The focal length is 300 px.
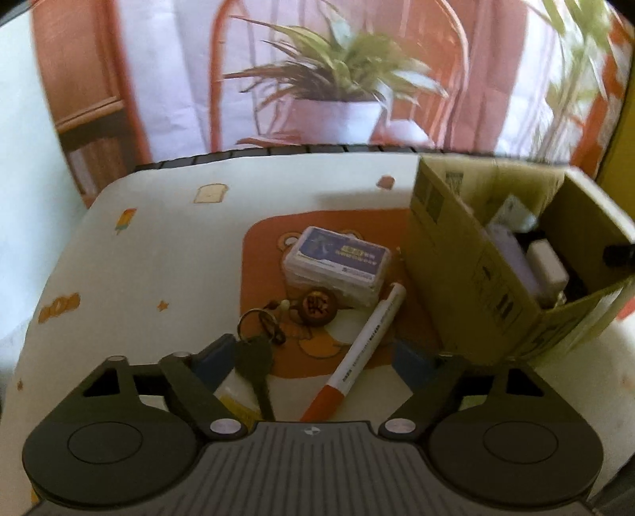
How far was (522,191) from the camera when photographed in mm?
235

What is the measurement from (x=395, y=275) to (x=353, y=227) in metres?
0.076

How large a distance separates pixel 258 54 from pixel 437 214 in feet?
1.176

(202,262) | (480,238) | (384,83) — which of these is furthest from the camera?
(384,83)

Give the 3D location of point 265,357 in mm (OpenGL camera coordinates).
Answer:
(-33, -60, -202)

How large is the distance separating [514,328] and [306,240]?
0.173 m

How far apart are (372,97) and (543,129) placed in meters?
0.427

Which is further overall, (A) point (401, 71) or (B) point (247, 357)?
(A) point (401, 71)

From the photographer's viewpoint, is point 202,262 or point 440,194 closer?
point 440,194

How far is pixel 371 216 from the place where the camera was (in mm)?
318

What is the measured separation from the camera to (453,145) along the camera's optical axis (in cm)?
48.6

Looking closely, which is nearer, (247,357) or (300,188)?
(247,357)

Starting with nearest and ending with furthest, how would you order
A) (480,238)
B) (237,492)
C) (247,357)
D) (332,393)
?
(237,492) → (480,238) → (332,393) → (247,357)

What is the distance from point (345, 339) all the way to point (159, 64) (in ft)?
1.499

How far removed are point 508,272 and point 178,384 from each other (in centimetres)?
14.6

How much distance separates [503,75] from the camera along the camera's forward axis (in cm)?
37.2

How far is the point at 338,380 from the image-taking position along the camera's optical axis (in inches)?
7.11

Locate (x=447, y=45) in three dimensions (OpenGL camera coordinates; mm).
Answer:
(217, 363, -339)

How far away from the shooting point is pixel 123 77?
0.323 meters

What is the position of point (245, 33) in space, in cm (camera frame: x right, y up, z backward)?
(-9.5, 33.8, -31.7)

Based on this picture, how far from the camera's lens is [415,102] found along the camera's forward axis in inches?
16.50

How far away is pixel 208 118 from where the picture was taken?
413 mm

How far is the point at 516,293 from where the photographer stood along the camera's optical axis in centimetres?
11.8
